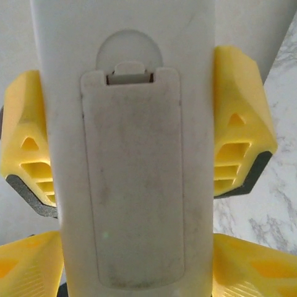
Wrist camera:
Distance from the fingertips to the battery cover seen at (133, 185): 40 mm.
